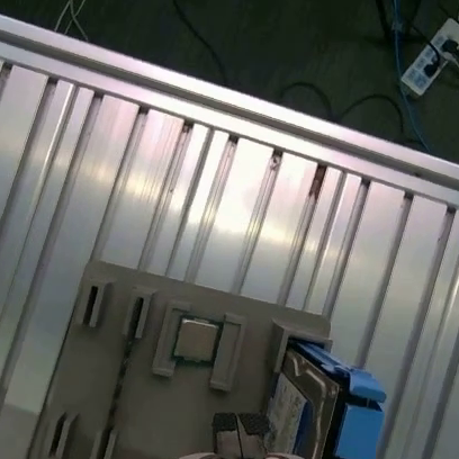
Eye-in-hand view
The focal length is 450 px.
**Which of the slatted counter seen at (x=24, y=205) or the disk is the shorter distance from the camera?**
the disk

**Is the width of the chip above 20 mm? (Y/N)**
Y

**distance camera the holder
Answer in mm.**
361 mm

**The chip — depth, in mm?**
355 mm

